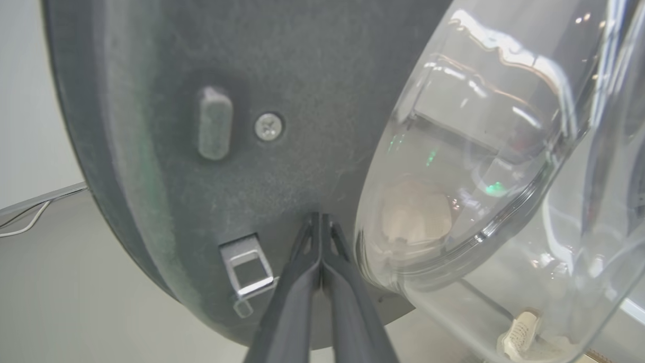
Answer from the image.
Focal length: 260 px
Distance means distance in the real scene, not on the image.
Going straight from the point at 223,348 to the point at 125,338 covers 16.2 cm.
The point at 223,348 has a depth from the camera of 40.3 cm.
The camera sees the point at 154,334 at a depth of 40.5 cm.
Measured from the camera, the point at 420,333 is 48.1 cm away.
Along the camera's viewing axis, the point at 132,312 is 43.1 cm out.
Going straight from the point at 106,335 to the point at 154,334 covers 8.1 cm.
